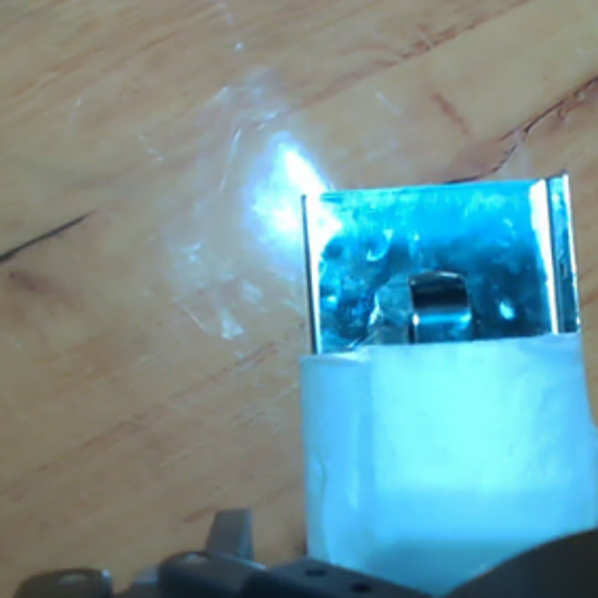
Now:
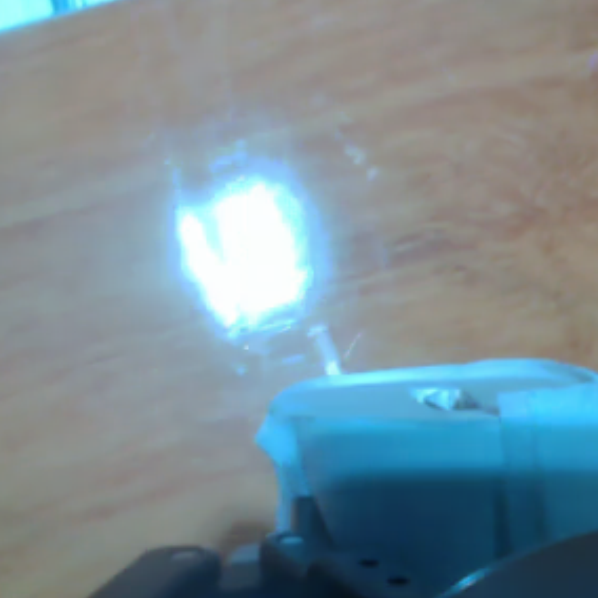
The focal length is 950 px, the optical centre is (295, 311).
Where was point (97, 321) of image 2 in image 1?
[143, 12]
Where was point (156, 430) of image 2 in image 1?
[206, 91]
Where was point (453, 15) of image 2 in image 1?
out of view
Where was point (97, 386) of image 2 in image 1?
[153, 64]
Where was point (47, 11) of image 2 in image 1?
out of view
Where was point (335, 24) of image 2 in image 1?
out of view
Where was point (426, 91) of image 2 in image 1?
out of view
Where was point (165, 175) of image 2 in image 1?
out of view
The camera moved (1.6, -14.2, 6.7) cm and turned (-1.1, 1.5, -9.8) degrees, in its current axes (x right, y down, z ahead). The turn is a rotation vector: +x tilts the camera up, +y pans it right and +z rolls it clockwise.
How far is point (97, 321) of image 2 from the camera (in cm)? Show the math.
In image 1: (143, 12)
Lens distortion: small
With the camera's turn undone = (143, 12) rotated by (1.1, -1.5, 9.8) degrees = (172, -33)
Disparity in y = -33 − 321 = -354 px
Pixels from centre = -33 − 311 = -344 px
Depth = (focal length × move down − pixels from centre × move ahead) / disparity = (950 × (-14.2) − (-344) × 6.7) / (-354) = (-13490 − (-2304.8)) / (-354) = -11185.2 / (-354) = 31.6 cm
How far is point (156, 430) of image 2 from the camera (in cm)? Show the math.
In image 1: (206, 91)
Lens distortion: small
With the camera's turn undone = (206, 91) rotated by (1.1, -1.5, 9.8) degrees = (221, 57)
Disparity in y = 57 − 430 = -373 px
Pixels from centre = 57 − 311 = -254 px
Depth = (focal length × move down − pixels from centre × move ahead) / disparity = (950 × (-14.2) − (-254) × 6.7) / (-373) = (-13490 − (-1701.8)) / (-373) = -11788.2 / (-373) = 31.6 cm
